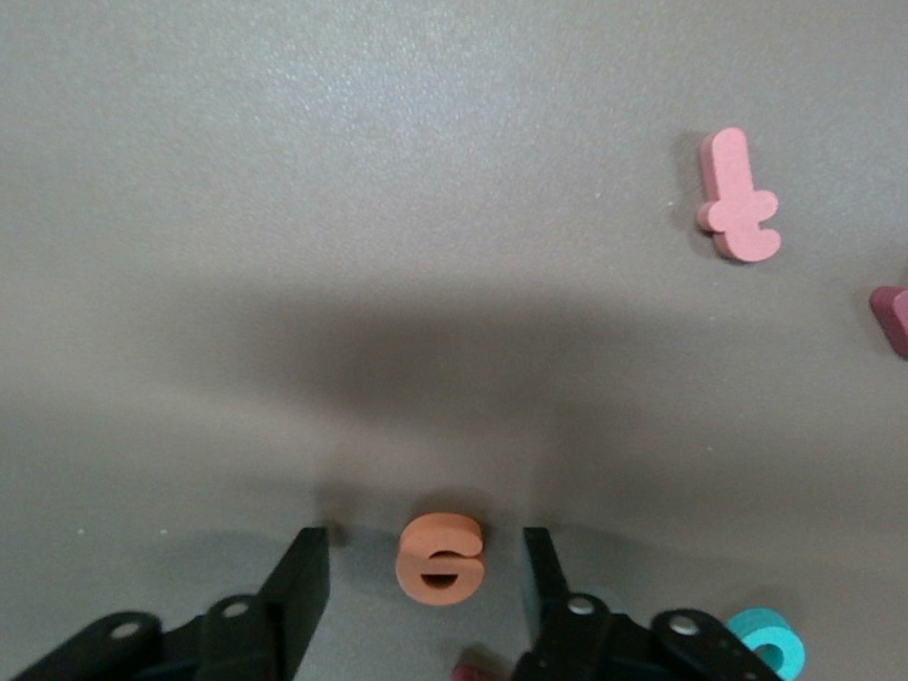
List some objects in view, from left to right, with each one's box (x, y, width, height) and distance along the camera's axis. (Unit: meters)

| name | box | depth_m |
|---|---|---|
| orange foam letter | [396, 514, 88, 92] | 0.153 |
| pink foam letter | [698, 128, 82, 134] | 0.130 |

